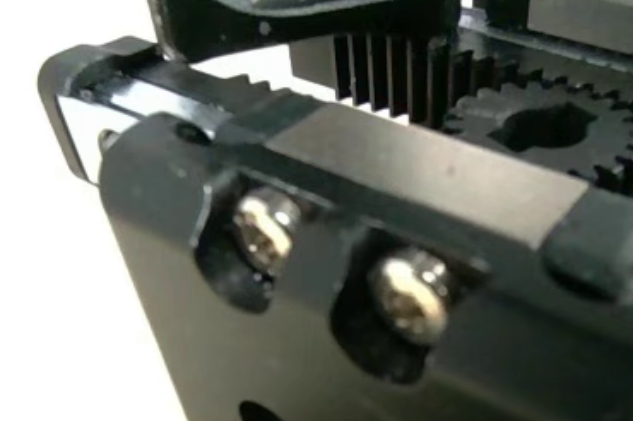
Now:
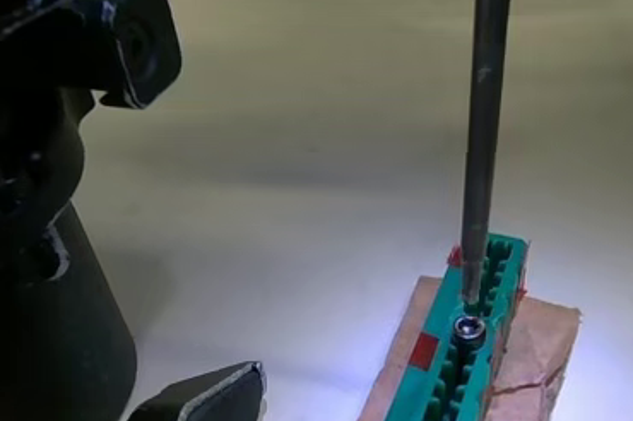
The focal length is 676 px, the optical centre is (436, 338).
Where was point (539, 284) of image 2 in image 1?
out of view
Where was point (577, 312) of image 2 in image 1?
out of view
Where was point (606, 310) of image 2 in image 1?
out of view
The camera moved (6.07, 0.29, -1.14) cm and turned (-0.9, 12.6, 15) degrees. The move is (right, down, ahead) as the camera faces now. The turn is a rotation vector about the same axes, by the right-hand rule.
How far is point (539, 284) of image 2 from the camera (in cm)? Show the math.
Match in image 1: out of view, so can't triangulate
Estimated depth ~ 13.2 cm
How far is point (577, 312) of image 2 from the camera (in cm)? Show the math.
Match in image 1: out of view, so can't triangulate
Estimated depth ~ 12.1 cm
